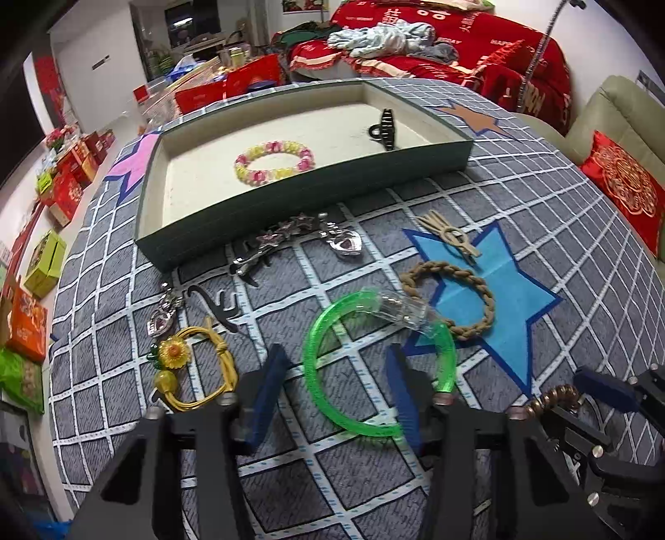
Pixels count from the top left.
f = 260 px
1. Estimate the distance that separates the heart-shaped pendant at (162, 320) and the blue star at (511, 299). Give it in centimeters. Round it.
23 cm
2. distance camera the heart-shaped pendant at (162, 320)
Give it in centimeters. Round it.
13 cm
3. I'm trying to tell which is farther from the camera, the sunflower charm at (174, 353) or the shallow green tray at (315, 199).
the shallow green tray
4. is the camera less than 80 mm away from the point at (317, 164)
no
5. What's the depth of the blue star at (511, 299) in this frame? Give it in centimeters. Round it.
14 cm
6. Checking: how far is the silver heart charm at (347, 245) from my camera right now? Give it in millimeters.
160 mm
